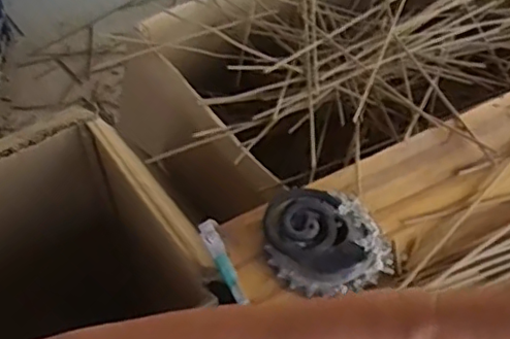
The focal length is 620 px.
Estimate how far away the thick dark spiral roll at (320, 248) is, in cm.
45.6
